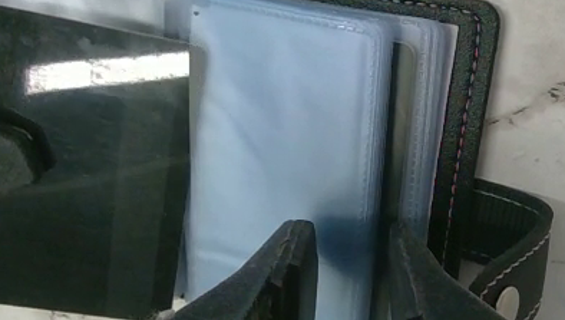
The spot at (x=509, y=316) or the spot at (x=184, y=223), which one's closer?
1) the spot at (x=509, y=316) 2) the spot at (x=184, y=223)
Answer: 1) the spot at (x=509, y=316)
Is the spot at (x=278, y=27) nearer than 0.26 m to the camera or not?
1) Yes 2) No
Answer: 1) Yes
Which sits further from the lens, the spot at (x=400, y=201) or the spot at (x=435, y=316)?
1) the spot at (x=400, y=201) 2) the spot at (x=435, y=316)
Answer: 1) the spot at (x=400, y=201)
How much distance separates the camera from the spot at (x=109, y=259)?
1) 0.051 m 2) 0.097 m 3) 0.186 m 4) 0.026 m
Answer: 3) 0.186 m
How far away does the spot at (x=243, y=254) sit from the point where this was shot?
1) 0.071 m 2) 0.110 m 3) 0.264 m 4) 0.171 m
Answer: 4) 0.171 m
